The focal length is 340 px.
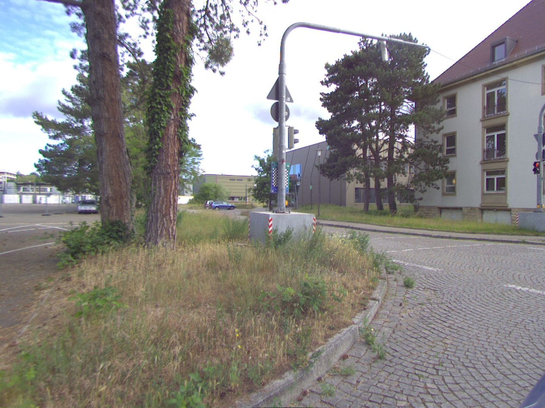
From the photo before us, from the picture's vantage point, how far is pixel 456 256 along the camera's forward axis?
9184 millimetres

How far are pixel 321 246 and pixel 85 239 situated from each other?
4.85m

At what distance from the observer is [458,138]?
2968cm

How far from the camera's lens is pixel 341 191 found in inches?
1813

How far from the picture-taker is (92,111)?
8144 mm

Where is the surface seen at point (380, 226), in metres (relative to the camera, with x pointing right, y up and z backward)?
(6.19, -1.25, -18.99)

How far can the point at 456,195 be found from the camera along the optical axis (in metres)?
29.9

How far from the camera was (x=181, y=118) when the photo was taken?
767 centimetres

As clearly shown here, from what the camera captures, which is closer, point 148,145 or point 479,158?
point 148,145

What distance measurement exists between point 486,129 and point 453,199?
642 centimetres

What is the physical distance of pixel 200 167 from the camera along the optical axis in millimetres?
38040

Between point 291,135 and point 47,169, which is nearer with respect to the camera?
point 291,135

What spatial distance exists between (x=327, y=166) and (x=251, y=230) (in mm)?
23958

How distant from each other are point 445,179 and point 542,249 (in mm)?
22634

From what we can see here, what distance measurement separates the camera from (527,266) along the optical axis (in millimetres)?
7440

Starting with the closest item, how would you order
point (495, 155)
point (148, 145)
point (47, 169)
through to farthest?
1. point (148, 145)
2. point (495, 155)
3. point (47, 169)

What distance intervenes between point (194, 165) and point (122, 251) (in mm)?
30643

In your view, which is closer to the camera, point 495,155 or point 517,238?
point 517,238

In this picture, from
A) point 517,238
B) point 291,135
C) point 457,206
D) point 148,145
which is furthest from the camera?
point 457,206

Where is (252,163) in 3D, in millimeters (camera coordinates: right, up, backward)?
(-2285, 4558, -39152)

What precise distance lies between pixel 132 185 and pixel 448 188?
30.5m

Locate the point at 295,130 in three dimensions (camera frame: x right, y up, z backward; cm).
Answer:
(66, 201, -953)

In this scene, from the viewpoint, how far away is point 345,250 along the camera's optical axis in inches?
291
